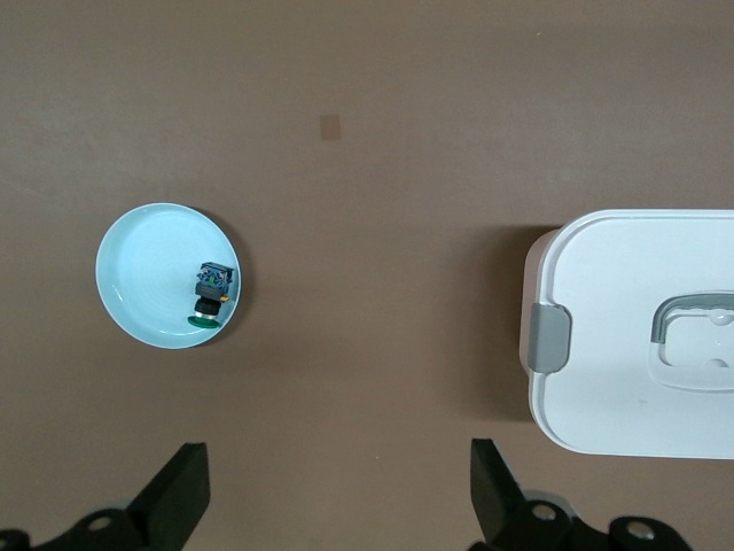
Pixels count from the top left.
Looking at the picture, what's the actual width of the plate seen at (151, 255)? No need to be exact.
Answer: 0.18 meters.
From this vantage point, how far off is the plate seen at (151, 255)? No need to be exact.
Answer: 0.57 meters.
